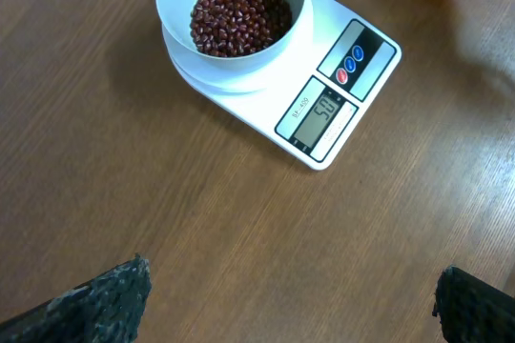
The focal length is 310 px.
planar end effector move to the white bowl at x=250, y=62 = left: 3.8 cm, then up: 4.2 cm
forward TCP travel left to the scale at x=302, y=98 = 22.6 cm
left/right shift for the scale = right: 0.5 cm
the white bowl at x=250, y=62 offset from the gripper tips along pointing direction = 19.3 cm
